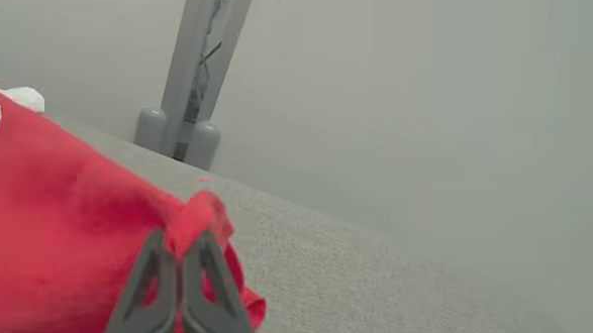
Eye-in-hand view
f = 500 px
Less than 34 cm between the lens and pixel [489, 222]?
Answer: No
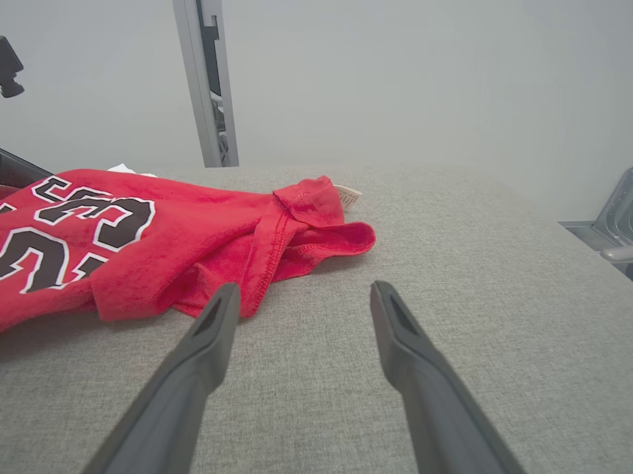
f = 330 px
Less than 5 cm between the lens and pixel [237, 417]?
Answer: No
